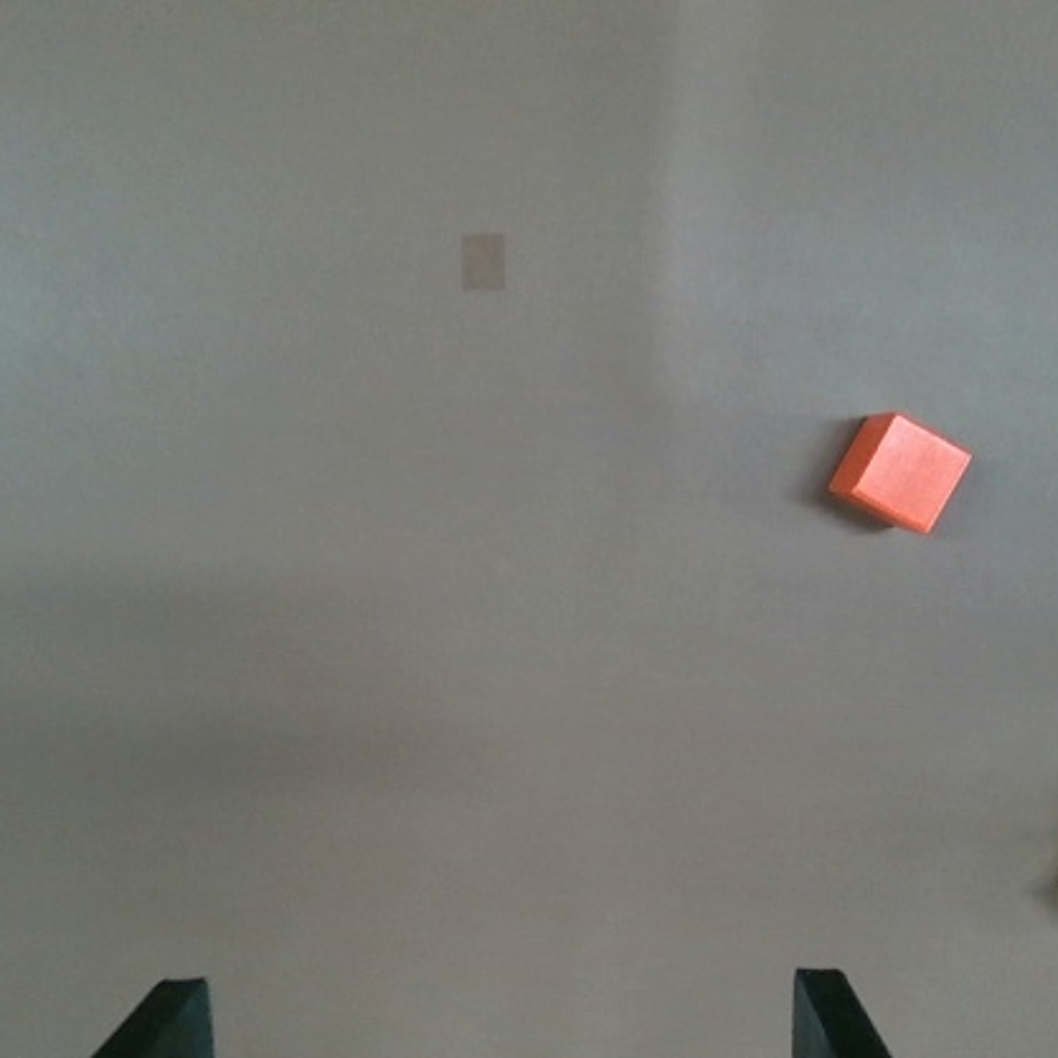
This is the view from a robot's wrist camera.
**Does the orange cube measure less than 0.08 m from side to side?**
Yes.

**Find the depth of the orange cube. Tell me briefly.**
Roughly 0.52 m.

